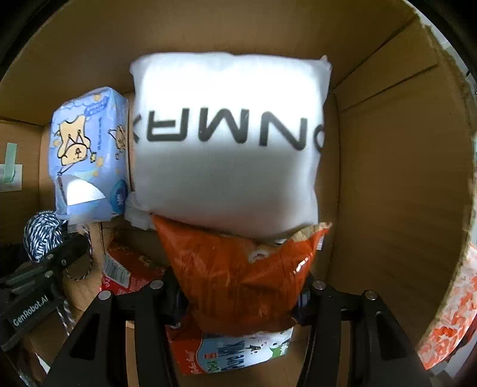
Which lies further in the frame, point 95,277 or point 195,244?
point 95,277

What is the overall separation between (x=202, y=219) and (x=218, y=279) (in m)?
0.027

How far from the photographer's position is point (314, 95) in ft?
0.200

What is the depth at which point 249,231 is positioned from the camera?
8.1cm

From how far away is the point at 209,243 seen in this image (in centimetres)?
7.8

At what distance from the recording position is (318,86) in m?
0.061

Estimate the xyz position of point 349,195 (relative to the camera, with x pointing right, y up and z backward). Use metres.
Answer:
(0.079, 0.004, -0.111)

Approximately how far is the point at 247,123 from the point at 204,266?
58 millimetres

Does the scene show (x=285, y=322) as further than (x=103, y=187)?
No

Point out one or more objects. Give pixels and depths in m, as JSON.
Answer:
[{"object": "orange snack bag", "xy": [238, 268], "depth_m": 0.071}, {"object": "red snack packet", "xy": [125, 274], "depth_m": 0.103}, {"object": "box walls", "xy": [387, 179], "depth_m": 0.074}]

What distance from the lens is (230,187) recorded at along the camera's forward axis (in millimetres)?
70

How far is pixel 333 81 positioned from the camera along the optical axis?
98 mm

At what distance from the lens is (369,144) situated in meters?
0.086

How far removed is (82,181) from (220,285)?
0.112m

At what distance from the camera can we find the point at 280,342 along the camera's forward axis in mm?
102

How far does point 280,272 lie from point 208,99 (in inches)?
2.83

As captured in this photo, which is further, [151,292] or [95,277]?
[95,277]

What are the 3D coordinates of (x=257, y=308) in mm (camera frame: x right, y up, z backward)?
(9, -45, -69)
